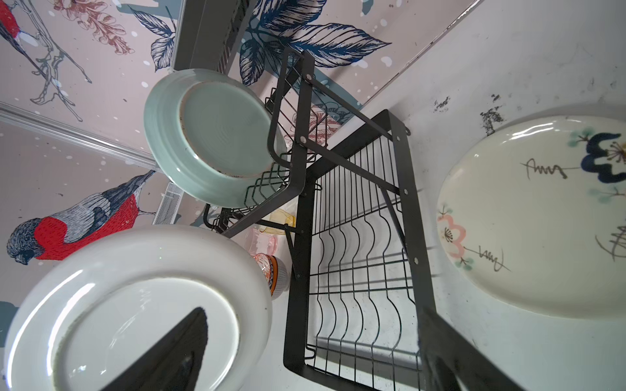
**Question:** distance from camera to the spot at column 210, row 298?
**Answer:** 19.7 centimetres

**Question:** Estimate the true distance between the spot at column 166, row 65 and the spot at column 210, row 298.
**Answer:** 59.0 centimetres

**Question:** Guess how far the spot at column 212, row 112 is from the lens.
**Answer:** 28.7 centimetres

**Question:** I wonder if the spot at column 166, row 65 is further away from the camera than the spot at column 461, row 182. Return a boolean.
**Answer:** true

**Question:** Compare the depth of the spot at column 455, row 121 and the spot at column 570, row 205; which is closer to the camera?
**Answer:** the spot at column 570, row 205

